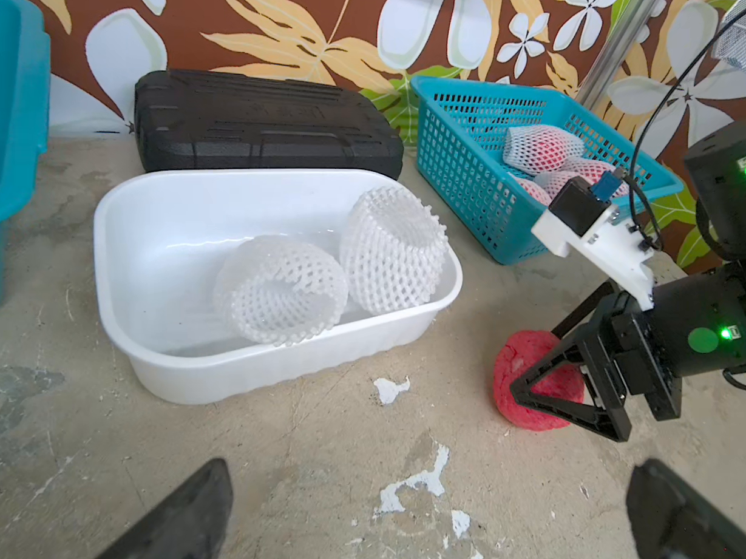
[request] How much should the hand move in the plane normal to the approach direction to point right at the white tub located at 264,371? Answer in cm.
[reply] Left 10.7 cm and down 9.2 cm.
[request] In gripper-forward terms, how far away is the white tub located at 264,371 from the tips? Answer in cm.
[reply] 13.7 cm.
